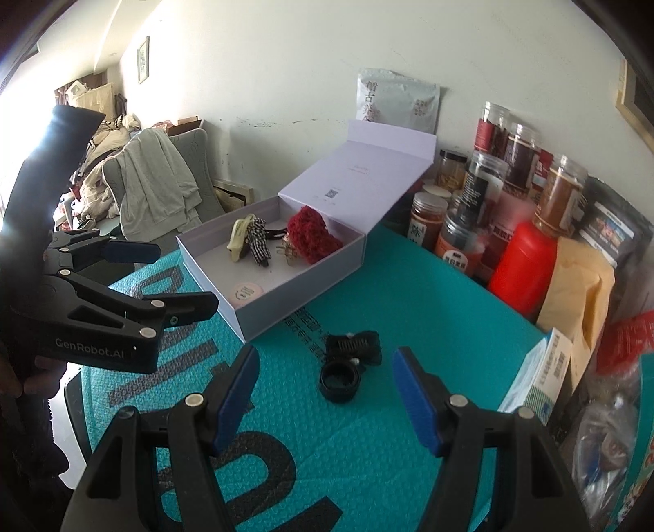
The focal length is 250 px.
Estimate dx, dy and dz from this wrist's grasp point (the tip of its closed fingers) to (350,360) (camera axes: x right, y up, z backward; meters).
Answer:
(0.026, -0.049, -0.130)

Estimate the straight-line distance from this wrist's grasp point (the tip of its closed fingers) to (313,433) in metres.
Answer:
0.14

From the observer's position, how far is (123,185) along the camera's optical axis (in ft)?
2.10

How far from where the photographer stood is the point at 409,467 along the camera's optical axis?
0.606 feet

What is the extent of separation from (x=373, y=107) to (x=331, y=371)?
0.55 meters

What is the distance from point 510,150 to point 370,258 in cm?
31.6

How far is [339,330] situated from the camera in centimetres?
31.6

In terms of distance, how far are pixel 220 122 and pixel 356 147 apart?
2.395 ft

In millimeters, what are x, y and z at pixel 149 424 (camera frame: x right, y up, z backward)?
(-61, -49, -60)

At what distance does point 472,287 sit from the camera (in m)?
0.33

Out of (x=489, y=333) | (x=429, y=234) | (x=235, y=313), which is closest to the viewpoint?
(x=235, y=313)

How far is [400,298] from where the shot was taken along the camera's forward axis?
0.36 meters

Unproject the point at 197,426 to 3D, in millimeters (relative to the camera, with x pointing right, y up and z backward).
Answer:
(-41, -47, -63)

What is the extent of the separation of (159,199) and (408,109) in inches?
34.46

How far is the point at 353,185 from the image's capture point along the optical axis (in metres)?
0.44

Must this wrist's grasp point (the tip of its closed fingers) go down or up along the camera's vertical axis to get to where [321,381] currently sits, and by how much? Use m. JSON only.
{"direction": "down", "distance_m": 0.063}

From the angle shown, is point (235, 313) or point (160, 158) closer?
point (235, 313)

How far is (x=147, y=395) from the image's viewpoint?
8.70 inches

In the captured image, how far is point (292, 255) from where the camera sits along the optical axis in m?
0.40

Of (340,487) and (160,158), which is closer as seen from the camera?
(340,487)

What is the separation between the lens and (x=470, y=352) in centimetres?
28.2

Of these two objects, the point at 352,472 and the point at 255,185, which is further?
the point at 255,185

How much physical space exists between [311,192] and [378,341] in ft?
1.04

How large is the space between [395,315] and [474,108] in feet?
1.51

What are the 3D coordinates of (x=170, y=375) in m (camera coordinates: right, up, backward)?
(-0.189, -0.115, -0.248)

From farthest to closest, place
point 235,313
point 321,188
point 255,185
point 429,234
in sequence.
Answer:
1. point 255,185
2. point 321,188
3. point 429,234
4. point 235,313

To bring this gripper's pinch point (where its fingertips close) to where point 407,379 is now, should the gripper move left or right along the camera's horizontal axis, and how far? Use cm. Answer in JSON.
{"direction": "right", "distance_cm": 3.3}
